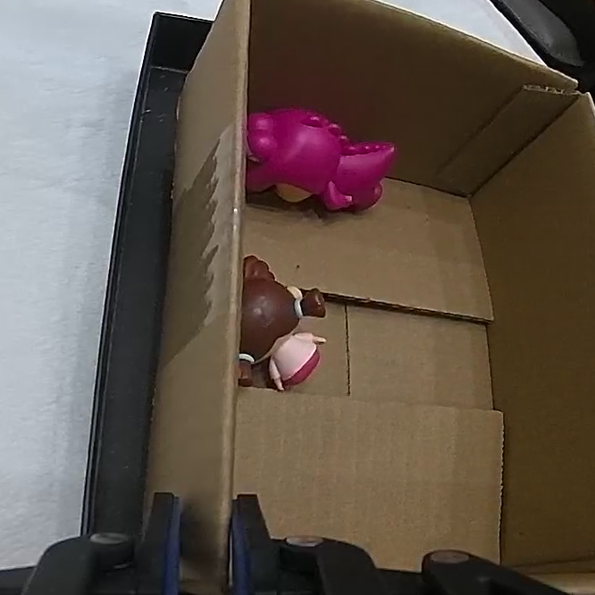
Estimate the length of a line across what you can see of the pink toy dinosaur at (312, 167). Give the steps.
True size ~ 3.3 cm
Endpoints: (304, 199), (326, 118)
Size in the image = sqrt((326 - 304)**2 + (199 - 118)**2) = 84 px
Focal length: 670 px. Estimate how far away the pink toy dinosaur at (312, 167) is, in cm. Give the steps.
Depth = focal length * true size / size in the image = 670 * 3.3 / 84 = 26.3 cm
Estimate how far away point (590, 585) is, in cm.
17.3
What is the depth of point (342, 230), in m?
0.27
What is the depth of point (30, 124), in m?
0.27
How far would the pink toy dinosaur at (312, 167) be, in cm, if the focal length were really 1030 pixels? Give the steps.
Depth = focal length * true size / size in the image = 1030 * 3.3 / 84 = 40.5 cm
